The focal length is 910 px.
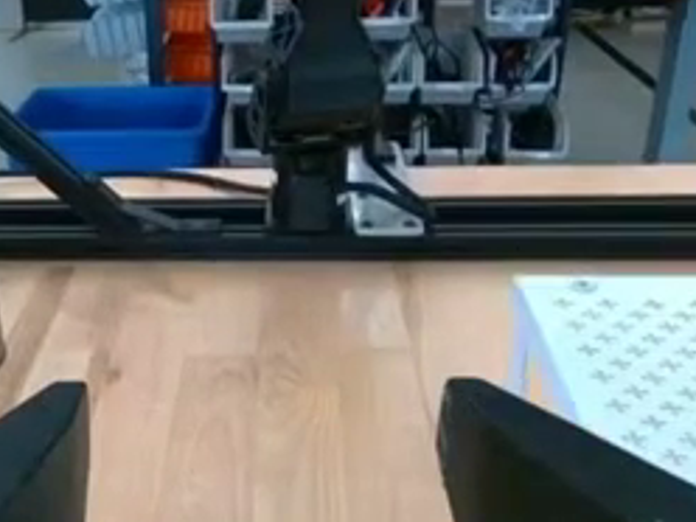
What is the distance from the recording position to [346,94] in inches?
24.46

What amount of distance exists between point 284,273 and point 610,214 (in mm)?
261

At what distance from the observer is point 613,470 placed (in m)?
0.086

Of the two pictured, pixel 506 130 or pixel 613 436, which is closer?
pixel 613 436

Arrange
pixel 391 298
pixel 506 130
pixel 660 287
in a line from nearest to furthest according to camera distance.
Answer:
pixel 660 287
pixel 391 298
pixel 506 130

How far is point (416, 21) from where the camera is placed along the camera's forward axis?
2270 mm

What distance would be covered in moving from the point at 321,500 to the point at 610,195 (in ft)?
1.385

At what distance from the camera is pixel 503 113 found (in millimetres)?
2384

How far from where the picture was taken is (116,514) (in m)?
0.438

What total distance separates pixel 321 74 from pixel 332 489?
0.278 m

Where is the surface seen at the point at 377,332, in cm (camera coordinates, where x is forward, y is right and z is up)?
(60.2, 1.6, -4.6)

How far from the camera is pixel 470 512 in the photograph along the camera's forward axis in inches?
3.99

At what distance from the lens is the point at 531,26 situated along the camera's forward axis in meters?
2.238

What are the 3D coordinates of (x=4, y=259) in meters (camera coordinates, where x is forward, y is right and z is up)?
(0.675, -0.267, 0.001)

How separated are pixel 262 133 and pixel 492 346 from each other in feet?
0.706

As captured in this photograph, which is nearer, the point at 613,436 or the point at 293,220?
the point at 613,436

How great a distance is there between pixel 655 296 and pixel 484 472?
0.954 feet

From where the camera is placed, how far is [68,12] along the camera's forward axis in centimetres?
431.0

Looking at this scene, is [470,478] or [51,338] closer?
[470,478]

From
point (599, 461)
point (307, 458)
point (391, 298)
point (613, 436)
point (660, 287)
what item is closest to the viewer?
point (599, 461)

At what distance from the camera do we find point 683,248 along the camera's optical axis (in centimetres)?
71.3

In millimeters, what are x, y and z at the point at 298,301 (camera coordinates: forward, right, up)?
(636, -36, -28)

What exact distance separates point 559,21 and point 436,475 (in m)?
1.989
